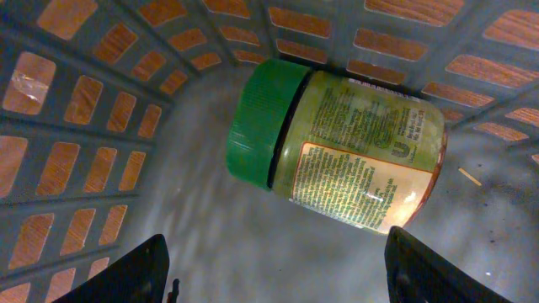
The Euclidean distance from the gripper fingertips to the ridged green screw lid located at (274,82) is 2.6 in.
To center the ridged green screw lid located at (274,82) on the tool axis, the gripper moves 0.1 in to the right and 1.9 in up.
